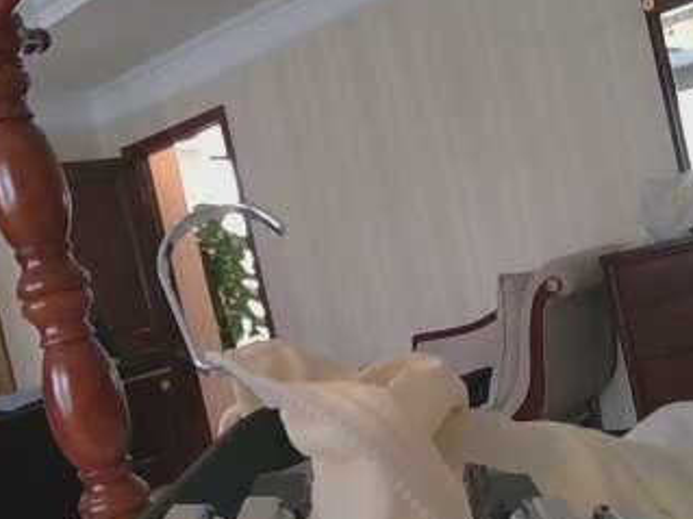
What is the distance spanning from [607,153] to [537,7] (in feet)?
2.287

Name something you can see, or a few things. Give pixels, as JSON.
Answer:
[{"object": "cloth", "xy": [381, 446]}]

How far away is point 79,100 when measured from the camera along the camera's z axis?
5343 millimetres

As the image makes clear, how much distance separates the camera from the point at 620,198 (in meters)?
3.558

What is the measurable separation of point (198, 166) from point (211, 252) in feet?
1.795

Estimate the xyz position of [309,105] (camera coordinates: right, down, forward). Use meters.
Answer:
(-0.191, -0.799, 4.470)

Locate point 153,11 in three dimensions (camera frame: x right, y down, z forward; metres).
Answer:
(-0.952, -1.218, 4.241)

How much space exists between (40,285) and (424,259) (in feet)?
11.056

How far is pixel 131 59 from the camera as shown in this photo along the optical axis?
495.7 cm

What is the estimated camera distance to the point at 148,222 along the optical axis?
537.1 cm

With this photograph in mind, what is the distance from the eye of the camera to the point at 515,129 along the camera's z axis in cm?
380.0

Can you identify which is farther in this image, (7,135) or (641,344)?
(641,344)

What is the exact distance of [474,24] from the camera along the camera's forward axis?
3.859 meters

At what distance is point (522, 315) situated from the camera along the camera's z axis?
3.087 meters

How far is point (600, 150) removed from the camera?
3.581 meters

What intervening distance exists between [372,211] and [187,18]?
1388 mm

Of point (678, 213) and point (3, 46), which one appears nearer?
point (3, 46)

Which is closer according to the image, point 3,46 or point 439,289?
point 3,46
